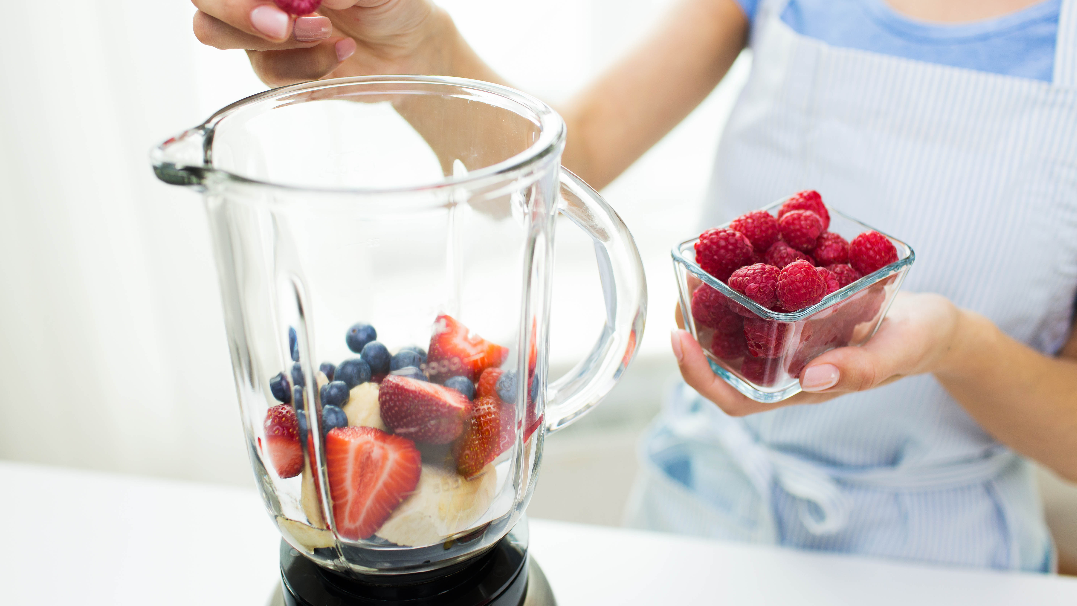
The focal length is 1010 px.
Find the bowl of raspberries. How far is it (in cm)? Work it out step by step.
Pixel: (784, 290)
Edge pixels: (687, 328), (907, 244)
Size in pixels = √((907 - 687)² + (328 - 244)²) = 235 px
Physical size ≈ 11.1 cm
Depth = focal length × physical size / size in pixels = 1010 × 11.1 / 235 = 47.7 cm
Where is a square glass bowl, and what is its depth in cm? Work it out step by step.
Pixel: (793, 327)
Edge pixels: (700, 344), (900, 286)
Size in pixels = √((900 - 700)² + (344 - 286)²) = 208 px
Physical size ≈ 9.8 cm
Depth = focal length × physical size / size in pixels = 1010 × 9.8 / 208 = 47.6 cm
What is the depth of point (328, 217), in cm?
34.2
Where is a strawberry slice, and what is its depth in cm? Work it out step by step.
Pixel: (368, 477)
Edge pixels: (353, 538), (379, 430)
Size in pixels = √((379 - 353)² + (538 - 430)²) = 111 px
Physical size ≈ 4.1 cm
Depth = focal length × physical size / size in pixels = 1010 × 4.1 / 111 = 37.3 cm
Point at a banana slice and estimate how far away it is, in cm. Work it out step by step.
Pixel: (439, 506)
Edge pixels: (381, 537), (496, 475)
Size in pixels = √((496 - 381)² + (537 - 475)²) = 131 px
Physical size ≈ 4.9 cm
Depth = focal length × physical size / size in pixels = 1010 × 4.9 / 131 = 37.8 cm
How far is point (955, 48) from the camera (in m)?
0.662
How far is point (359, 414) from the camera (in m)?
0.376
